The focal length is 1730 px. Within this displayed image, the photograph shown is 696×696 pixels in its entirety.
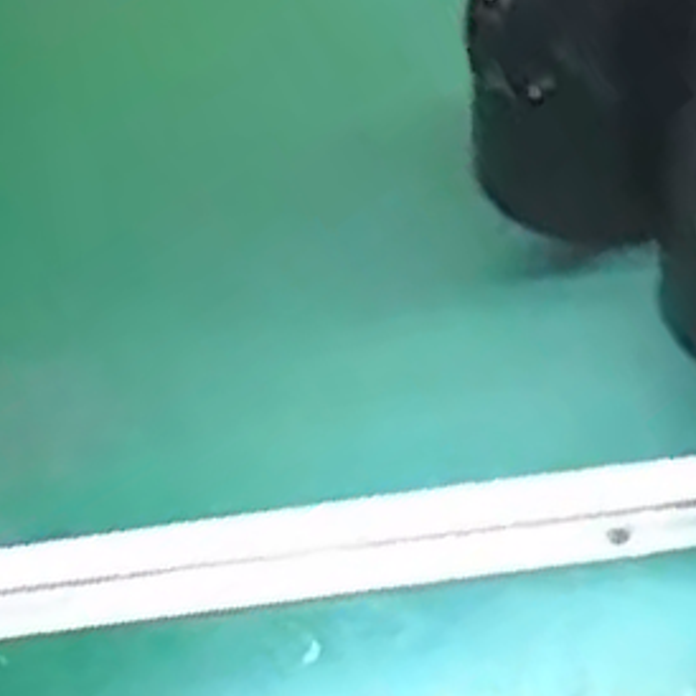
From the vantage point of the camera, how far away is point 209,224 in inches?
41.67

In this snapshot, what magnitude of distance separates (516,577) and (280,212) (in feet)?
1.371

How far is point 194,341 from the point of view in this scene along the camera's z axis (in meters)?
1.049

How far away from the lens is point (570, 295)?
80.9 cm

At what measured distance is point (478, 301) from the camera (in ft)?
2.761

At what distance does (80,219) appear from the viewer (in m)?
1.030

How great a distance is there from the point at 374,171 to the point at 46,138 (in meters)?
0.192

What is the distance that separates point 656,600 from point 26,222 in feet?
1.582

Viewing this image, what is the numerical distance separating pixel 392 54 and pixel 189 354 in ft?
0.733

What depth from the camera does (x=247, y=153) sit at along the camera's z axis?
105.9 centimetres

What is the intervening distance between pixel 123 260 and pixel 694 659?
504mm

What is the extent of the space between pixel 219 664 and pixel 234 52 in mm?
492

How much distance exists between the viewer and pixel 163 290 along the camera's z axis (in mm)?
1054

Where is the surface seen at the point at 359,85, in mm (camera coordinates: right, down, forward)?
(7, -163, 1064)

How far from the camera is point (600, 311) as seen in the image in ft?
2.603

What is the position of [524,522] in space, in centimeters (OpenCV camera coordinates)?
(7.2, 7.0, 70.1)

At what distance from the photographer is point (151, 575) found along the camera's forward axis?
0.707m

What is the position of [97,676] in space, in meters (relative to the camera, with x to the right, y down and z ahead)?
(-0.096, 0.126, 0.677)
